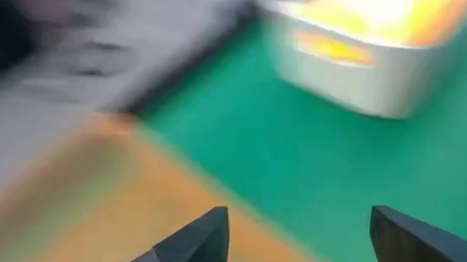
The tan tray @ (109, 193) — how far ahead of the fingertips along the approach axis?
15.4 centimeters more.
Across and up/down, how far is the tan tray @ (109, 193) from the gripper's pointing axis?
The gripper should go 14.3 centimeters left and 5.9 centimeters down.
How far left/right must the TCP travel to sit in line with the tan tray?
That's 14.3 centimeters left.
